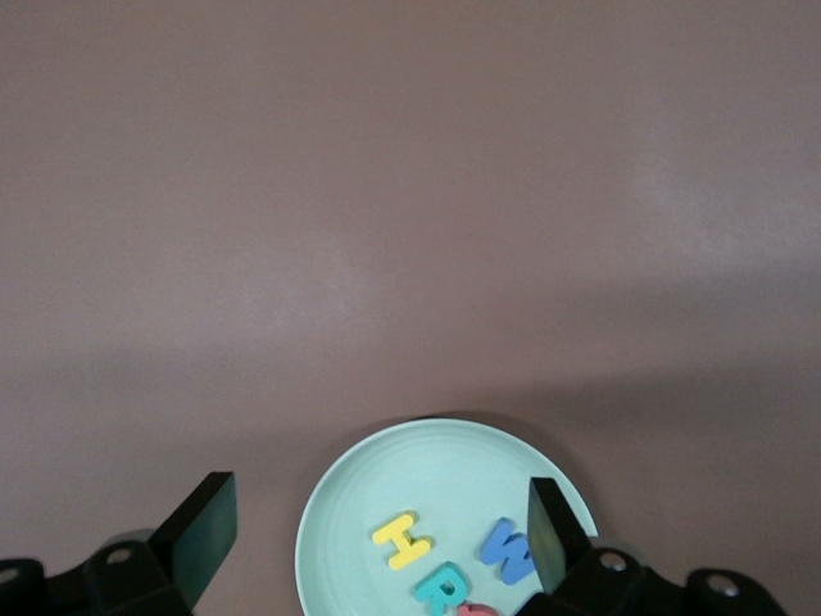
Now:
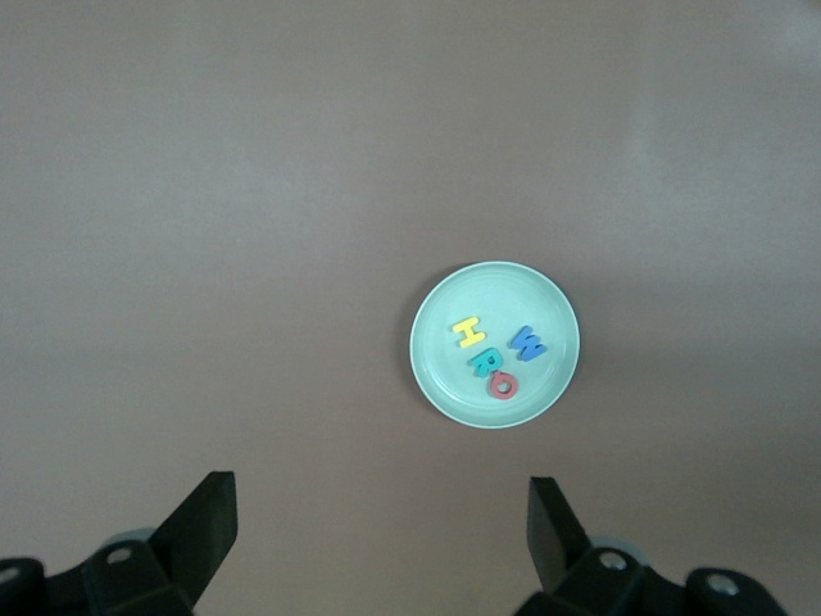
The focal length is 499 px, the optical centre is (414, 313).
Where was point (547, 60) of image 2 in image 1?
[463, 70]
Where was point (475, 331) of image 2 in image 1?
[412, 539]
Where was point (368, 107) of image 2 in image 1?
[195, 197]
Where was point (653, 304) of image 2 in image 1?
[739, 454]
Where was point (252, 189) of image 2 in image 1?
[47, 346]
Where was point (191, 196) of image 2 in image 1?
out of view
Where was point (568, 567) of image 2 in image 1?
on the gripper
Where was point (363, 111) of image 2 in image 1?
[188, 204]
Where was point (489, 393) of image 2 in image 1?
out of view
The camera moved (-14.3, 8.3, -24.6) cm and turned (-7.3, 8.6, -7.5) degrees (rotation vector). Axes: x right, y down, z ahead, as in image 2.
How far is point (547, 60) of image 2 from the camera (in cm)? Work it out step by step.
Same point in image 1: (463, 70)
Lens distortion: small
With the camera's turn undone = (463, 70) rotated by (7.3, -8.6, 7.5) degrees = (427, -7)
Disparity in x = 427 - 547 = -120 px
Pixels from centre = 427 - 414 = 13 px
Depth = (focal length · move right - pixels from centre · move ahead) / disparity = (499 · (-14.3) - 13 · (-24.6)) / (-120) = (-7135.7 - (-319.8)) / (-120) = -6815.9 / (-120) = 56.8 cm
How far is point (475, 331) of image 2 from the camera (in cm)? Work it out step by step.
Same point in image 1: (412, 539)
Lens distortion: small
With the camera's turn undone = (412, 539) rotated by (7.3, -8.6, 7.5) degrees = (314, 462)
Disparity in x = 314 - 475 = -161 px
Pixels from centre = 314 - 414 = -100 px
Depth = (focal length · move right - pixels from centre · move ahead) / disparity = (499 · (-14.3) - (-100) · (-24.6)) / (-161) = (-7135.7 - 2460) / (-161) = -9595.7 / (-161) = 59.6 cm
